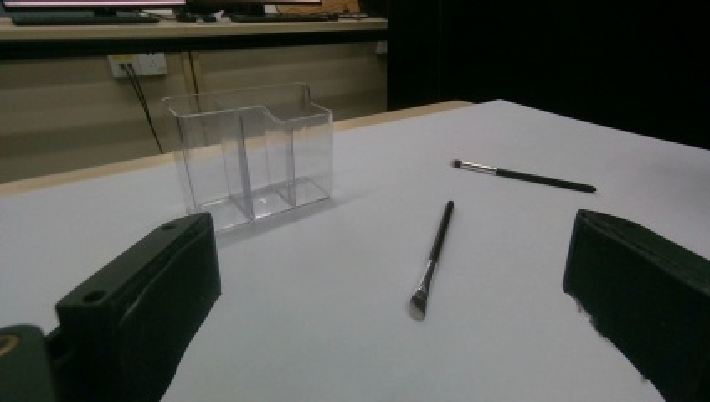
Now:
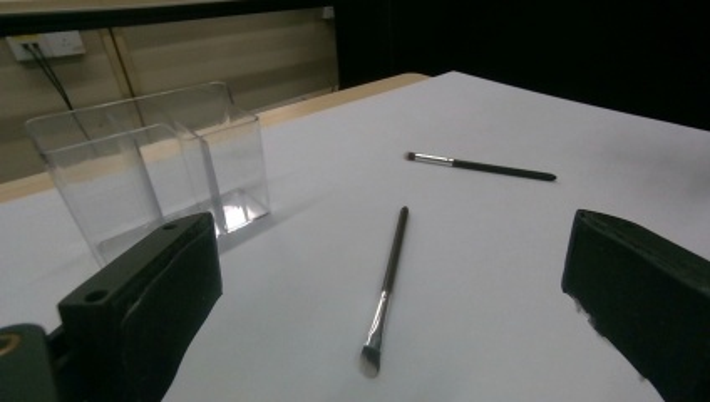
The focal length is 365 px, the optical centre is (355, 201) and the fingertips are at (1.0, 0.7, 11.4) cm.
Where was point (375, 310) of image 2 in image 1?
[422, 272]
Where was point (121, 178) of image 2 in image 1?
[215, 159]
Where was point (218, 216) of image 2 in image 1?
[290, 195]
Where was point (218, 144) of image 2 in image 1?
[297, 136]
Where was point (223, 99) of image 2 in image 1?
[303, 97]
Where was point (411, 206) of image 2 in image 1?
[456, 202]
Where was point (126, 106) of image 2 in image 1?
[229, 95]
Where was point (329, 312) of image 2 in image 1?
[382, 271]
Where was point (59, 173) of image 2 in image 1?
[186, 137]
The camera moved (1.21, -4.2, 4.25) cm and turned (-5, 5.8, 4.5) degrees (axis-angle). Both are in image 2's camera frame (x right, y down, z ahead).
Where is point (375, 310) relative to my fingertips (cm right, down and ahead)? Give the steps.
In image 1: (422, 272)
Lens distortion: small
Corrected for the turn = (422, 272) rotated by (5, -5.8, -4.5) degrees = (388, 235)
Shift in y = 235 − 310 = -75 px
Pixels from centre = 235 − 201 = 34 px
Depth = (focal length × move down − pixels from centre × move ahead) / shift = (365 × (-4.2) − 34 × 4.25) / (-75) = (-1533 − 144.5) / (-75) = -1677.5 / (-75) = 22.4 cm
Right of the camera = (x − centre x) × depth / focal length = (375 − 355) × 22.4 / 365 = 1.2 cm
Down from the camera = (y − centre y) × depth / focal length = (310 − 201) × 22.4 / 365 = 6.7 cm
Offset = (right, down, depth) − fingertips = (1.2, 6.7, 22.4) − (1.0, 0.7, 11.4) = (0.2, 6.0, 11.0) cm
Is that point where the fingertips would close? no
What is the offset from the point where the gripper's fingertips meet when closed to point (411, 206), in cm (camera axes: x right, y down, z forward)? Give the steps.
In image 1: (456, 202)
Lens distortion: small
Corrected for the turn = (456, 202) rotated by (5, -5.8, -4.5) degrees = (416, 164)
Shift in y = 164 − 206 = -42 px
Pixels from centre = 164 − 201 = -37 px
Depth = (focal length × move down − pixels from centre × move ahead) / shift = (365 × (-4.2) − (-37) × 4.25) / (-42) = (-1533 − (-157.25)) / (-42) = -1375.75 / (-42) = 32.8 cm
Right of the camera = (x − centre x) × depth / focal length = (411 − 355) × 32.8 / 365 = 5.0 cm
Down from the camera = (y − centre y) × depth / focal length = (206 − 201) × 32.8 / 365 = 0.4 cm
Offset = (right, down, depth) − fingertips = (5.0, 0.4, 32.8) − (1.0, 0.7, 11.4) = (4.0, -0.3, 21.4) cm
Is that point where the fingertips would close? no
